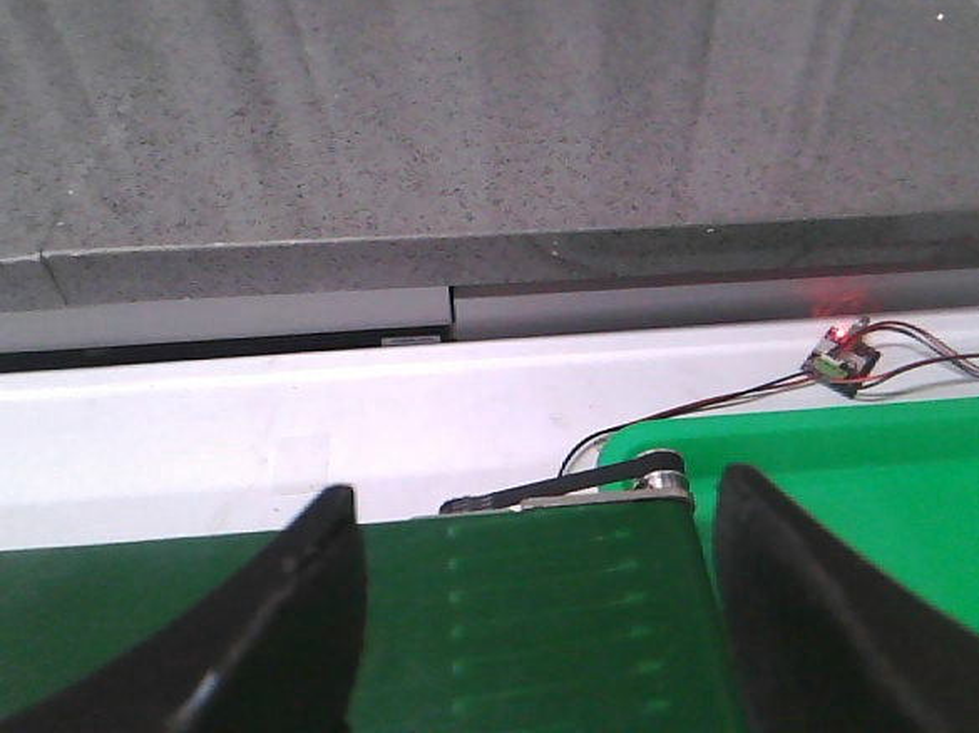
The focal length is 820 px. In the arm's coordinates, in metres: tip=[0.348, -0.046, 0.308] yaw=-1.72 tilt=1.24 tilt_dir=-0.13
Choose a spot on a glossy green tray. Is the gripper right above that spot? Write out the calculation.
Glossy green tray: at (949, 491)
Spot straight below the gripper: below the picture
Error right in the picture ≈ 0.212 m
Error up in the picture ≈ 0.213 m
Picture right, in the arm's axes = (cos(yaw), sin(yaw)) = (cos(-1.72), sin(-1.72)) = (-0.149, -0.989)
Picture up, in the arm's axes = (-sin(yaw), cos(yaw)) = (0.989, -0.149)
Move = error right * picture right + error up * picture up = 0.212 * (-0.149, -0.989) + 0.213 * (0.989, -0.149) = (0.179, -0.241) m
Goal = tip + move = (0.348, -0.046) + (0.179, -0.241) = (0.527, -0.287) m
Distance to move = sqrt(0.179^2 + (-0.241)^2) = 0.300 m
Lined up (within 0.02 m)? 0.300 >= 0.02, so no
